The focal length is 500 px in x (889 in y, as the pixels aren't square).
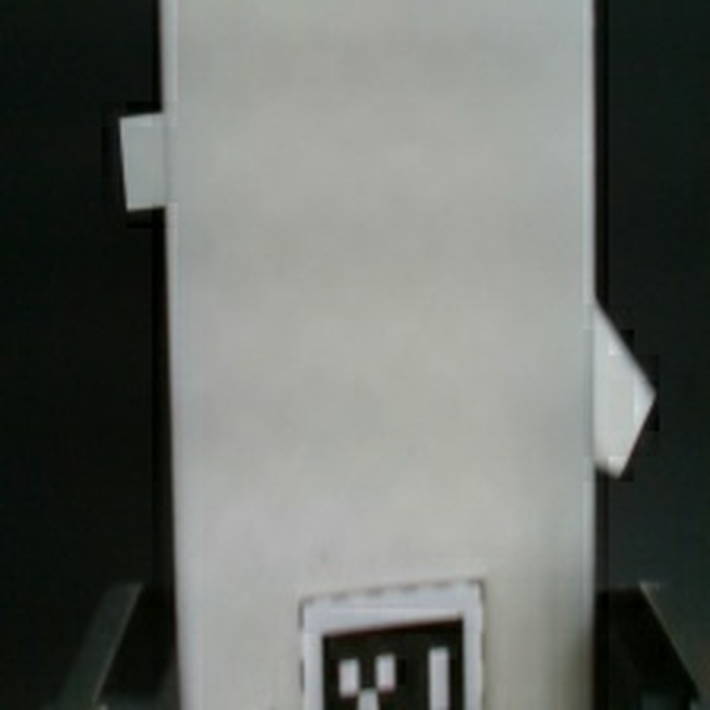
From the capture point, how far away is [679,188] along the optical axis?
0.22m

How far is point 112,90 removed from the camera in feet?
0.73

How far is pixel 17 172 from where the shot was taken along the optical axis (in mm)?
224

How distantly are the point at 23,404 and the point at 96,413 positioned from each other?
3.2 centimetres

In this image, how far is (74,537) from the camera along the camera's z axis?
240mm

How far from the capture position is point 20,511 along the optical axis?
0.23 metres

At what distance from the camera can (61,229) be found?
0.23 m

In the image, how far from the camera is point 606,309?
22.2 cm

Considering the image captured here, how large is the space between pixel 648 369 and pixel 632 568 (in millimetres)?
52

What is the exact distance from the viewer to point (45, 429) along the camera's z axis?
234 millimetres

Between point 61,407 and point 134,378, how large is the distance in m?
0.03

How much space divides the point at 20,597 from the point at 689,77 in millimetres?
331

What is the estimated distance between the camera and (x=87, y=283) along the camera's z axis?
23.1 centimetres

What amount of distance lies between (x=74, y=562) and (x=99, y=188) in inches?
3.99

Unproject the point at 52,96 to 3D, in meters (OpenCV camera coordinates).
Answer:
(-0.136, -0.063, 0.222)

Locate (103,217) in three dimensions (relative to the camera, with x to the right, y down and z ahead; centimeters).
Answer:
(-11.7, -3.4, 22.8)

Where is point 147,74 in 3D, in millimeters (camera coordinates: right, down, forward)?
(-94, -69, 223)

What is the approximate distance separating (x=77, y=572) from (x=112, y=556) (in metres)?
0.02
